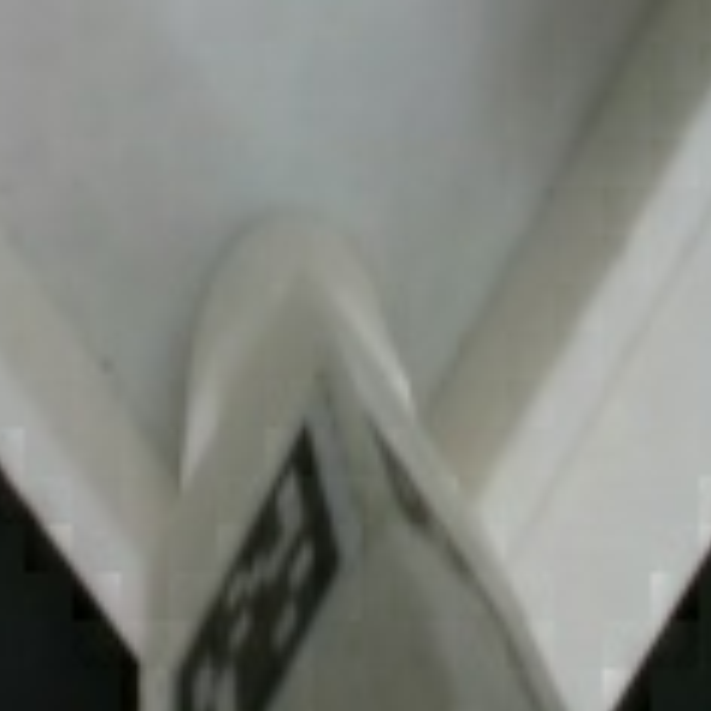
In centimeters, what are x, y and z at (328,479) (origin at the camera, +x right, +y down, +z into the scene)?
(-0.3, 0.6, 8.8)

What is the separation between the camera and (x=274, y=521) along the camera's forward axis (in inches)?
3.74

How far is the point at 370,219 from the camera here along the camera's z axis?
153 millimetres

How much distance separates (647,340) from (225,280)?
0.062 m

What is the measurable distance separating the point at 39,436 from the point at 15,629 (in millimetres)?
36

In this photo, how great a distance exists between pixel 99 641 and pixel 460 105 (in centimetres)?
7.9

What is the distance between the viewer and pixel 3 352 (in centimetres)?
13.2

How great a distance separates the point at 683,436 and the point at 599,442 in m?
0.012

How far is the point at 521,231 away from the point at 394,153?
22mm

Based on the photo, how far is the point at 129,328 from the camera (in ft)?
0.492

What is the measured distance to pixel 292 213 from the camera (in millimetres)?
151

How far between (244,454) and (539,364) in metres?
0.053

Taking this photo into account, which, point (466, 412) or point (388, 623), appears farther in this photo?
point (466, 412)

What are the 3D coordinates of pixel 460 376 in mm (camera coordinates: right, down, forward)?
(17, 2, 153)

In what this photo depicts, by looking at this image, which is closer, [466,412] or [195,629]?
[195,629]

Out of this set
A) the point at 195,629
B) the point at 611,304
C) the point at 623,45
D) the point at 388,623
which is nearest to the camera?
the point at 388,623

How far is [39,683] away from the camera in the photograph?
0.161 meters

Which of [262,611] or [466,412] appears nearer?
[262,611]

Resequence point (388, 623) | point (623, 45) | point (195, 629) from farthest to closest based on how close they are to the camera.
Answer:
1. point (623, 45)
2. point (195, 629)
3. point (388, 623)

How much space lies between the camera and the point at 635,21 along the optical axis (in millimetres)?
153

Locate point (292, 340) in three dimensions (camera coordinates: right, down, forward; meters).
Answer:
(-0.007, -0.001, 0.103)

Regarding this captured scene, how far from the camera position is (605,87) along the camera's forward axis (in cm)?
15.4

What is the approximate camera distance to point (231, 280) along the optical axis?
0.147 m
